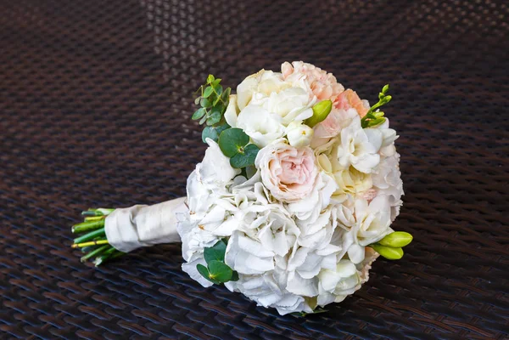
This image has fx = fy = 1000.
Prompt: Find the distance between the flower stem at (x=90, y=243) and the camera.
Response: 113.1 centimeters

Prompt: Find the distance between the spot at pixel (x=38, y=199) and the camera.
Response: 121.9 centimeters

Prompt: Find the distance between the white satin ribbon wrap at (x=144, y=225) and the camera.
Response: 112.2 centimeters

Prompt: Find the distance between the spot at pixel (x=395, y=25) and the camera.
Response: 146.1 centimeters

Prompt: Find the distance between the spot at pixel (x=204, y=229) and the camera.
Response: 92.2 centimeters

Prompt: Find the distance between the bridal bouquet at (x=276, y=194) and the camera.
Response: 89.6 centimeters

